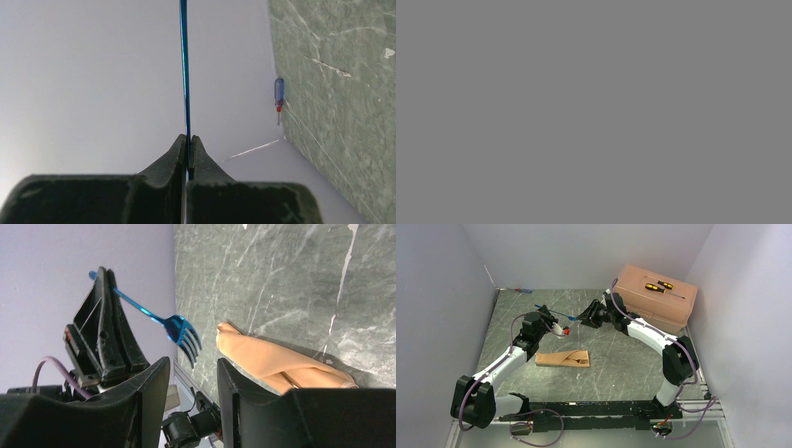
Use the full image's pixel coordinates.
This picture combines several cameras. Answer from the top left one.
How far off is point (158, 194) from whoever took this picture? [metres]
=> Around 0.042 m
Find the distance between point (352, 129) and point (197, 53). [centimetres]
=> Around 32.7 cm
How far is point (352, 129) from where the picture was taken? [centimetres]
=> Around 33.0 cm
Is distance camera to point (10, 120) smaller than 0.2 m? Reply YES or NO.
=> NO
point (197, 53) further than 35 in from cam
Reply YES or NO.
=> NO
